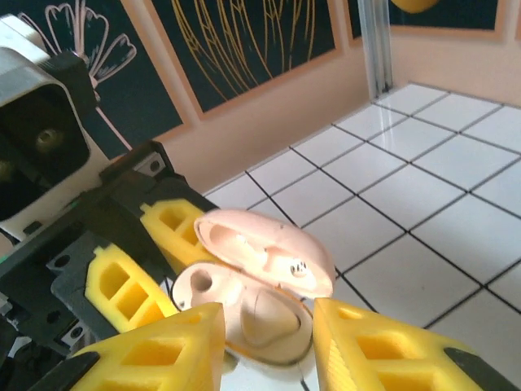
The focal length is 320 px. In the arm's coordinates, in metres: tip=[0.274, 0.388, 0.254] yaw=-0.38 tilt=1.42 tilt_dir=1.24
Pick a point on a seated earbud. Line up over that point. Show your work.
Seated earbud: at (273, 314)
Spot straight below the gripper: (279, 342)
Gap right in the picture: about 0.000 m
Gap up in the picture: about 0.006 m
Picture right, in the arm's axes = (cos(yaw), sin(yaw)) = (cos(-0.38), sin(-0.38)) = (0.929, -0.371)
Picture up, in the arm's axes = (-sin(yaw), cos(yaw)) = (0.371, 0.929)
Move = gap right * picture right + gap up * picture up = 0.000 * (0.929, -0.371) + 0.006 * (0.371, 0.929) = (0.002, 0.006) m
New position = tip + move = (0.274, 0.388) + (0.002, 0.006) = (0.276, 0.394) m
Distance to move = sqrt(0.002^2 + 0.006^2) = 0.006 m
Already lined up (within 0.02 m)? 0.006 < 0.02, so yes
